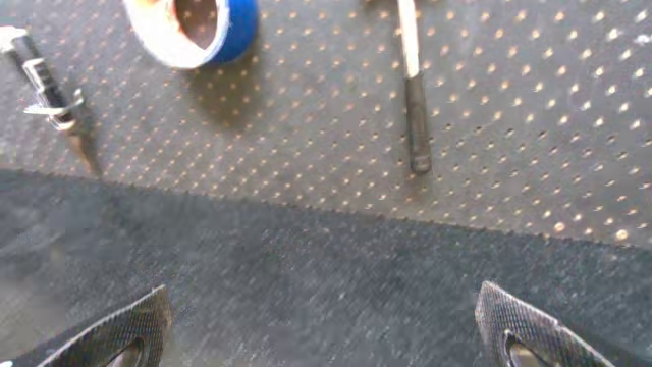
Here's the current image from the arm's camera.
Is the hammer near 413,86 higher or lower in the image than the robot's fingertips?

higher

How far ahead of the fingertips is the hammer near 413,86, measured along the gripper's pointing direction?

222 millimeters

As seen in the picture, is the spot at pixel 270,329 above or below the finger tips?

below

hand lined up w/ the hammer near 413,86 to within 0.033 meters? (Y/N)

N

